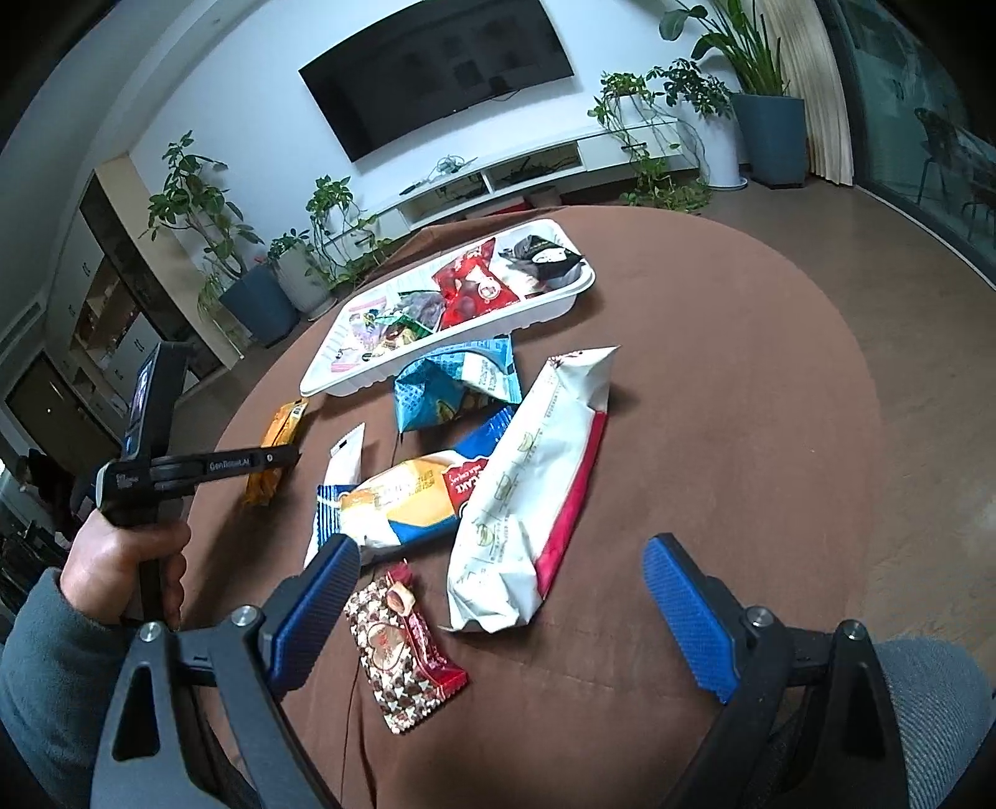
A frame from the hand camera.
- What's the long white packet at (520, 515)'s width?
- 5.0cm.
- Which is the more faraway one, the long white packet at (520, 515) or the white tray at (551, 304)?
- The white tray.
